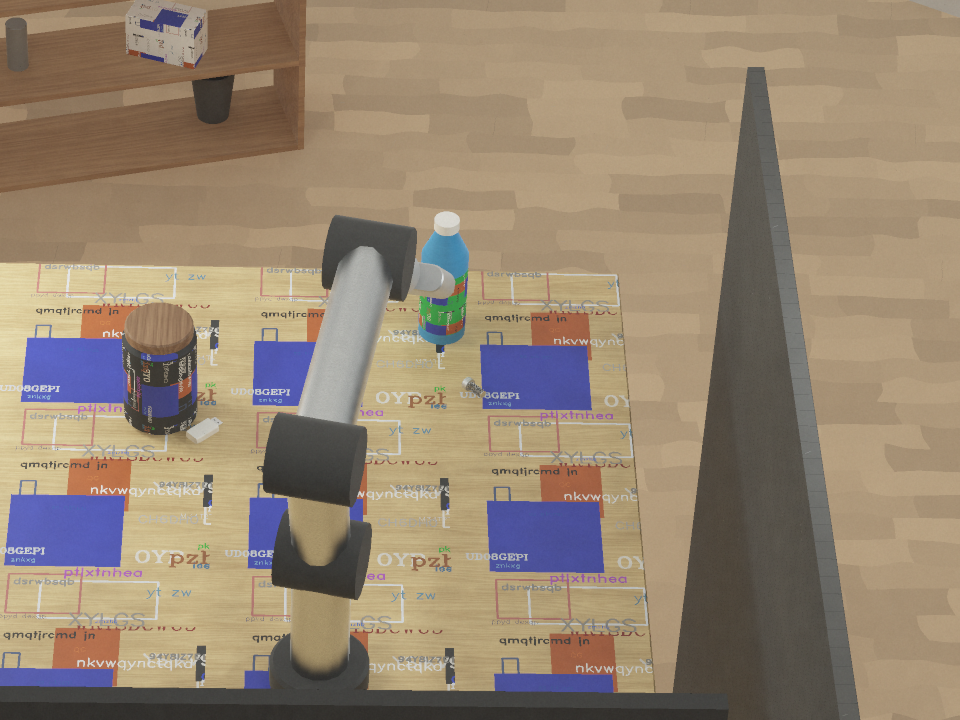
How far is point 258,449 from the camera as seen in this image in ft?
13.51

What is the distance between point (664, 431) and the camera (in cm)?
557.8

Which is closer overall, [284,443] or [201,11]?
[284,443]

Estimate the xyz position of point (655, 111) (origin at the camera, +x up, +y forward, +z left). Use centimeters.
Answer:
(43.6, 619.8, -30.8)

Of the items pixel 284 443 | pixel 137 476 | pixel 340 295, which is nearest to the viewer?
pixel 284 443

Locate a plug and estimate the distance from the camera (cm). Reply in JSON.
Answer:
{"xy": [203, 430], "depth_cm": 412.3}

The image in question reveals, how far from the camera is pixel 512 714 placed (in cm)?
329.1

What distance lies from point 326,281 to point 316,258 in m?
1.99

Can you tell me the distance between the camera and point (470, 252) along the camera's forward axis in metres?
5.89

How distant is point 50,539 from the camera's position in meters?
3.99

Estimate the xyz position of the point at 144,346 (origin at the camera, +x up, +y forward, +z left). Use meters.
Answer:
(0.015, 4.037, 0.383)

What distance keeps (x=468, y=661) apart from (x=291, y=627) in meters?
0.22

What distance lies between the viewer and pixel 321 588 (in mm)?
3694

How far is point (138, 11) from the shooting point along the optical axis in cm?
589.1

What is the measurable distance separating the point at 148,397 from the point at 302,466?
23.32 inches

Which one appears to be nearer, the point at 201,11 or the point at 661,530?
the point at 661,530

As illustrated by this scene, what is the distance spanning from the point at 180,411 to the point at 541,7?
245.5 centimetres

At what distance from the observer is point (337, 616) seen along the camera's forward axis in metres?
3.74

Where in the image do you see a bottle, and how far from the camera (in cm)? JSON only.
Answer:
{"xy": [454, 260], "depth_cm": 419.0}
